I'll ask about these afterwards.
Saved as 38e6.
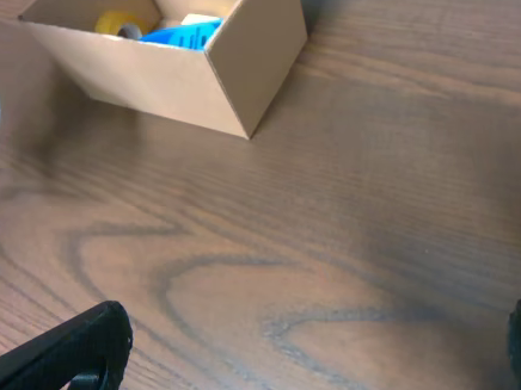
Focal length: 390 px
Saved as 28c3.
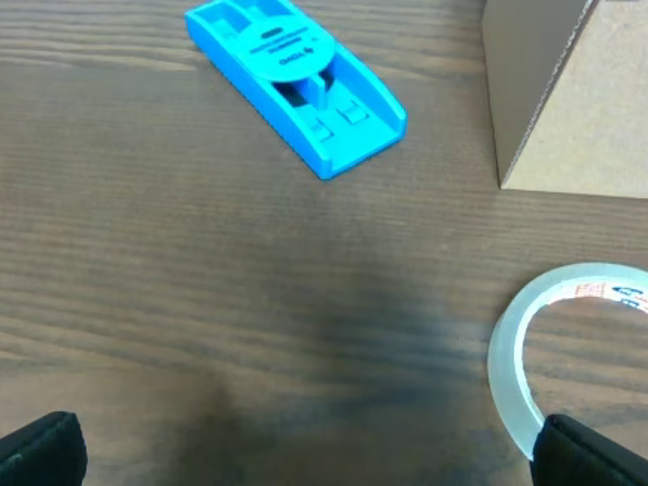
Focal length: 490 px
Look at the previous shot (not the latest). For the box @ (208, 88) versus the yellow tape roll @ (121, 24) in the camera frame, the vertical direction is down.
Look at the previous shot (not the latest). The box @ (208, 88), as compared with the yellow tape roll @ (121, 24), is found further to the right in the image.
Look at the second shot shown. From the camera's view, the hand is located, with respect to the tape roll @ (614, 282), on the left.
